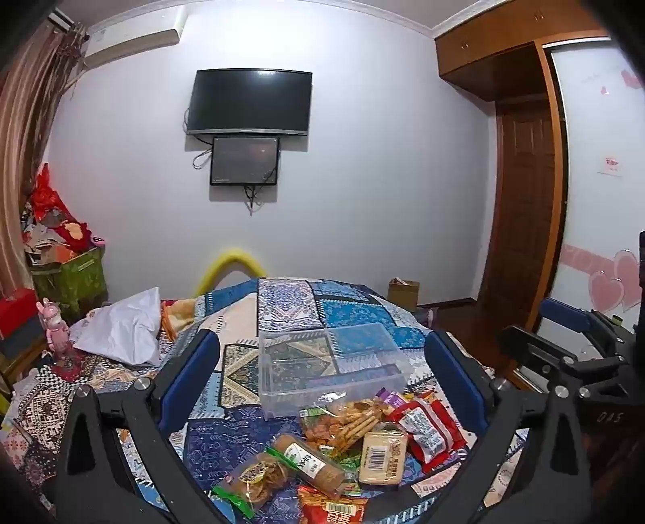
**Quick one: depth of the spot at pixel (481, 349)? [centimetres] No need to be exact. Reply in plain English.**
Measured from the camera, the spot at pixel (481, 349) is 148 centimetres away.

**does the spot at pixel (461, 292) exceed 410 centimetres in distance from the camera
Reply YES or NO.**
NO

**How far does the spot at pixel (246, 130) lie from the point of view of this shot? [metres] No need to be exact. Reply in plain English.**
Relative to the camera, the spot at pixel (246, 130) sits at a depth of 1.23 metres.

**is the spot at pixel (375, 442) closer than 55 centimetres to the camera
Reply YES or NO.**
YES

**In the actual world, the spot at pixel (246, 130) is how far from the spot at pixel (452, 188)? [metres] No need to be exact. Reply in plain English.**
The spot at pixel (246, 130) and the spot at pixel (452, 188) sit about 1.58 metres from each other.

